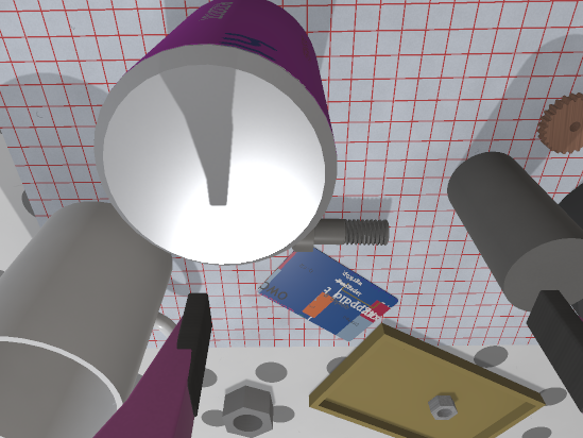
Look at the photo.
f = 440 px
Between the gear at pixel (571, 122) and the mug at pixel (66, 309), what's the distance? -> Roughly 0.264 meters.
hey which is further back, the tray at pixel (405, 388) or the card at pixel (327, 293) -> That would be the tray.
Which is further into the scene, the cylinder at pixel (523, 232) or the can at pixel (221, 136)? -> The cylinder is farther.
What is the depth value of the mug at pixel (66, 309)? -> I'd say 0.194 meters.
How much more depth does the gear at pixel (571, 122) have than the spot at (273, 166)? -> Something like 0.101 meters.
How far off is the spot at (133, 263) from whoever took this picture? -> That's 0.240 meters.
